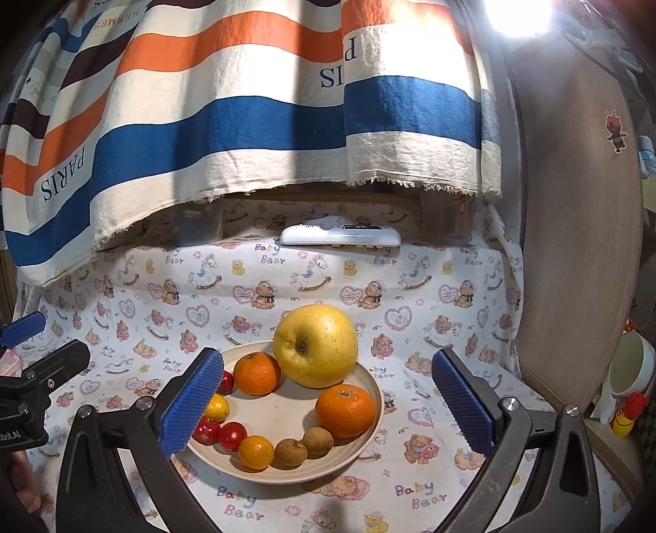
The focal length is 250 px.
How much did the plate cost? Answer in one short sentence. I can't tell the plate's price from the photo.
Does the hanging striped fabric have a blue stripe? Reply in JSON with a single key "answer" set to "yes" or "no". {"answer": "yes"}
At what distance from the camera does the cream plate at (371,383) appear in inches? I'd estimate 9.3 inches.
Does the pale yellow apple at (315,347) or the white cloth at (431,311) sit farther from the camera? I think the white cloth.
Please give distance of the white cloth at (431,311) from pixel (174,239). Use inches. It comes to 14.0 inches.
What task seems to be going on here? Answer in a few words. Picking up or placing fruit
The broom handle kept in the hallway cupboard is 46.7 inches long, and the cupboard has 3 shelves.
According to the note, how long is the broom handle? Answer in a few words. 46.7 inches
Depth reading at pixel (128,184) in inches? Its depth is about 7.5 inches.
